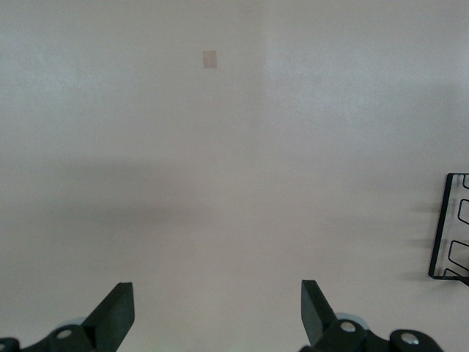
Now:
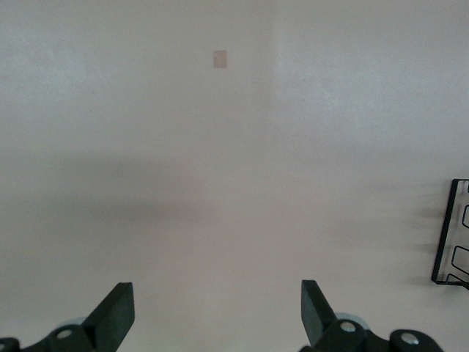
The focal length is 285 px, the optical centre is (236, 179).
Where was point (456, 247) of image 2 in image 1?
[453, 242]
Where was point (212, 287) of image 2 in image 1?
[209, 288]
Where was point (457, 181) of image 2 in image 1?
[452, 175]
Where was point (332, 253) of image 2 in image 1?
[328, 250]
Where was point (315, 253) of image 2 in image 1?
[311, 251]
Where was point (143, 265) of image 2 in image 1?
[139, 266]
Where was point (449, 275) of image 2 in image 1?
[446, 270]
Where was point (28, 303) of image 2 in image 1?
[26, 308]
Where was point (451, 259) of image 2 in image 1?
[447, 253]
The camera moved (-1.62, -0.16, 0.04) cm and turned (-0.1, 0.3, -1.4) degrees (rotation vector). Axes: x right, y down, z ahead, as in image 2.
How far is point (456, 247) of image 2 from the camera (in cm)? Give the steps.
Same point in image 1: (453, 242)
Lens distortion: small
With the camera's turn undone = (453, 242) rotated by (0.1, -0.3, 1.4) degrees = (449, 246)
Disparity in x = 449 - 456 = -7 px, too small to triangulate
Depth by eye ≈ 58.8 cm
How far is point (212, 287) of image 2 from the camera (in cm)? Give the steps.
Same point in image 1: (209, 288)
Lens distortion: small
With the camera's turn undone = (209, 288) rotated by (0.1, -0.3, 1.4) degrees = (205, 287)
Disparity in x = 205 - 212 = -7 px, too small to triangulate
Depth by eye ≈ 59.6 cm
